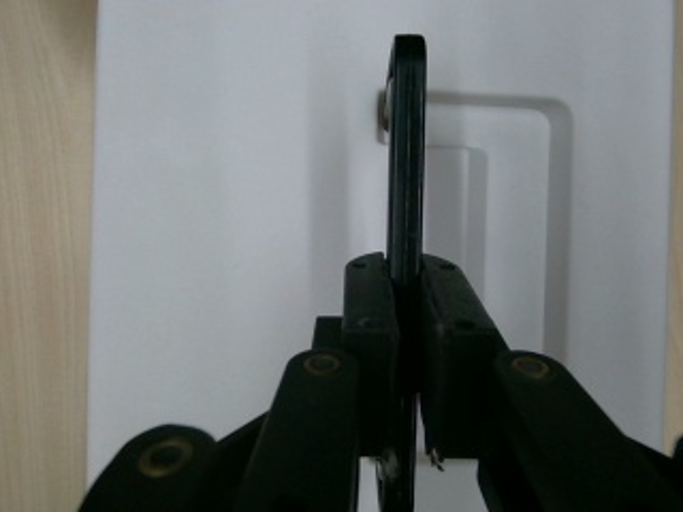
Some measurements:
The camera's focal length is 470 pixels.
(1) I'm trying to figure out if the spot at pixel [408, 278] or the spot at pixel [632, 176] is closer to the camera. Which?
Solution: The spot at pixel [408, 278]
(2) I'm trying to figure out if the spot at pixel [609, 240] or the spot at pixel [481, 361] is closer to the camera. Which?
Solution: The spot at pixel [481, 361]
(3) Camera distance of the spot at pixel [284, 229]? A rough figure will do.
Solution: ~15 centimetres
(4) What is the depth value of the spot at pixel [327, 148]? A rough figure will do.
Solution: ~15 centimetres
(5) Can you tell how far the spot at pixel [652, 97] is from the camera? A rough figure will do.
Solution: ~14 centimetres
